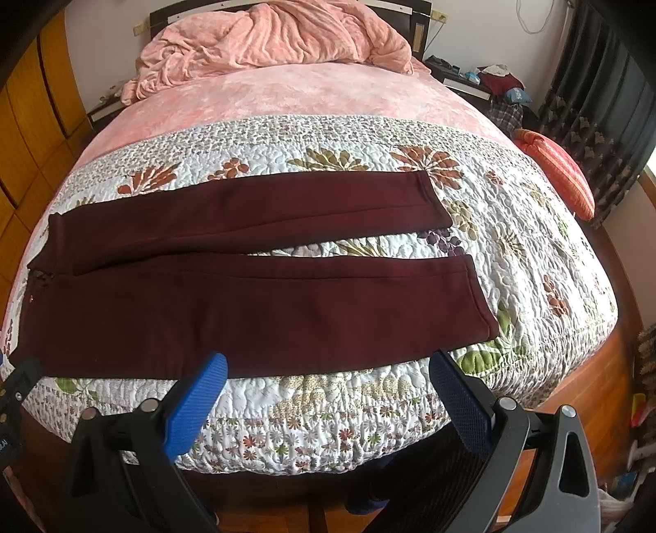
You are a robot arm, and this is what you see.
For this image, determine the depth of pixel <311, 429>.
[A] 0.42 m
[B] 0.76 m
[C] 0.23 m
C
Quick one: depth of pixel <139, 287>?
[A] 1.09 m
[B] 0.55 m
[C] 0.28 m
[D] 0.14 m
C
Say how much deeper pixel <237, 94> sits than pixel <415, 239>.
[A] 0.45 m
[B] 0.28 m
B
How long would a straight line from pixel <351, 194> to pixel <311, 429> be?
[A] 0.71 m
[B] 0.34 m
B
Distance of pixel <288, 320> from the lens?
[A] 0.28 m
[B] 0.42 m
A
What's the camera depth reading for pixel <351, 194>?
[A] 1.27 m
[B] 0.70 m
[C] 0.22 m
[D] 0.39 m
D
Where along the depth axis is pixel <358, 240>, counting from the camera?
[A] 0.14 m
[B] 0.35 m
[C] 0.55 m
[D] 0.23 m
B
